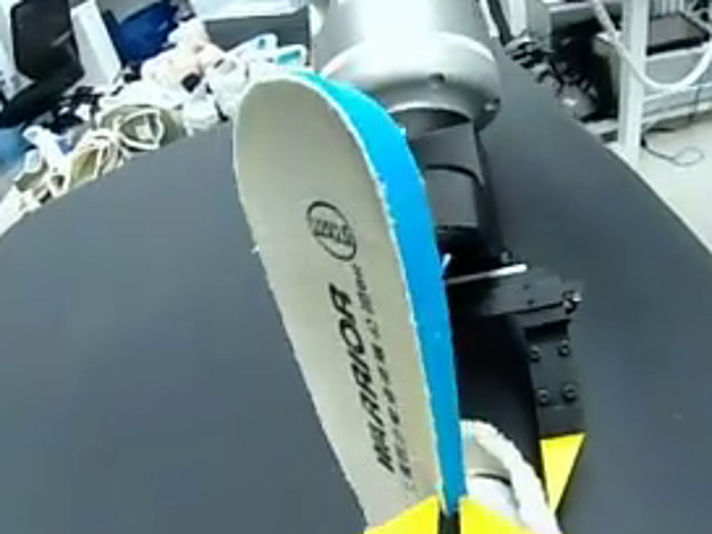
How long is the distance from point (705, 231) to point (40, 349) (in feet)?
4.89

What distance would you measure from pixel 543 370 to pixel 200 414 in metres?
0.21

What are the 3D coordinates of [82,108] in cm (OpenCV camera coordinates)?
(-82.4, -47.0, 145.6)

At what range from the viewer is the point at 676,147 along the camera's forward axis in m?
1.54

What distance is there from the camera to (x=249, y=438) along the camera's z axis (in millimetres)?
311

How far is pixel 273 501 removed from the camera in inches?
10.96

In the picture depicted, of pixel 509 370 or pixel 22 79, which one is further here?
pixel 22 79

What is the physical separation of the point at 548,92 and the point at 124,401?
0.45 meters

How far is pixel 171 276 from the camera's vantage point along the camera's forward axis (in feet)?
1.46

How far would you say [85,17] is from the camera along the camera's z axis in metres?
3.06

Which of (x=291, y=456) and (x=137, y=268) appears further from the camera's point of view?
(x=137, y=268)

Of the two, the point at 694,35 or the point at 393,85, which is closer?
the point at 393,85

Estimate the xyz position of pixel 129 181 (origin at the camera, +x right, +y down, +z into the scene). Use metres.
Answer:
(-0.263, -0.099, 0.597)

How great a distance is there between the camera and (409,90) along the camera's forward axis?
239mm

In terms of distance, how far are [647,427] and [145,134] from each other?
4.012 ft

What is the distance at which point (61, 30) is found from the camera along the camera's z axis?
2.74m

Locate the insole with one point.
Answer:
(359, 304)

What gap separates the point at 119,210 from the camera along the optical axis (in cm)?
55.7
